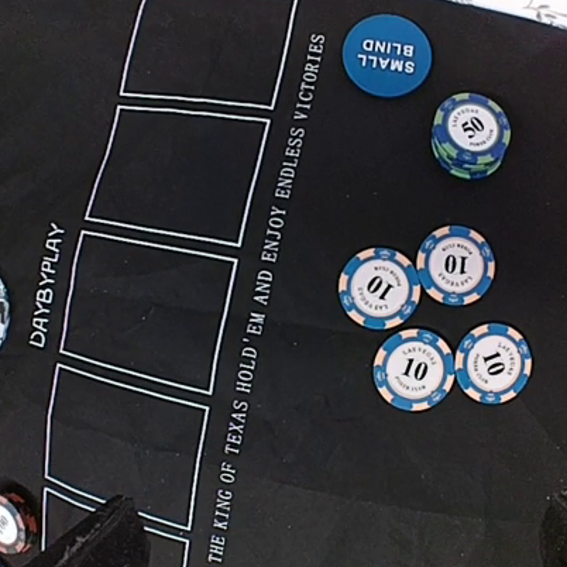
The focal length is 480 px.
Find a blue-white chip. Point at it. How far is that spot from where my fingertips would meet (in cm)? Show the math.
Where the fingertips would meet: pixel (344, 526), depth ≈ 9.3 cm
Blue-white chip: pixel (412, 366), depth ≈ 22.8 cm
Forward = object depth - fingertip depth = 22.8 - 9.3 = 13.5 cm
Right of the fingertips ≈ 3.5 cm
Down from the fingertips ≈ -1.1 cm
Distance = √(forward² + right² + down²) = √(13.5² + 3.5² + (-1.1)²) = 14.0 cm
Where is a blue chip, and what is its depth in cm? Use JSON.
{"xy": [387, 55], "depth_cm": 24.0}
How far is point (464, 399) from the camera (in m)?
0.226
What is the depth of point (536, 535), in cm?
21.5
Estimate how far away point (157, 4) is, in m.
0.245
